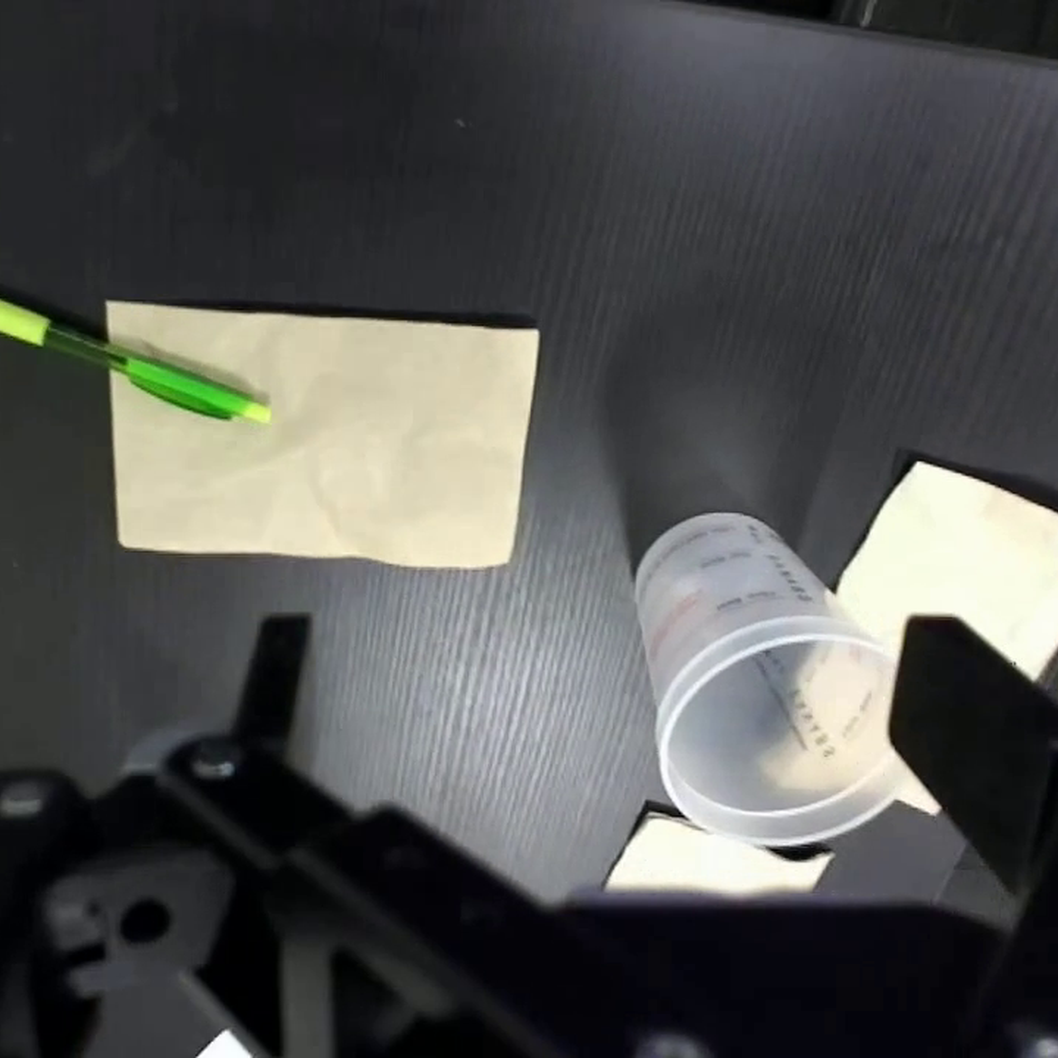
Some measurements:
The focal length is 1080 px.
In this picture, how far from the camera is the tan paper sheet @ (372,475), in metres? 0.440 m
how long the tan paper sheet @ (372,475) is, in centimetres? 16.5 cm
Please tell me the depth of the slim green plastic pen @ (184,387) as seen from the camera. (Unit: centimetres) 41.6 cm
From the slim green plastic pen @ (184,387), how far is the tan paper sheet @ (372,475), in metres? 0.083 m
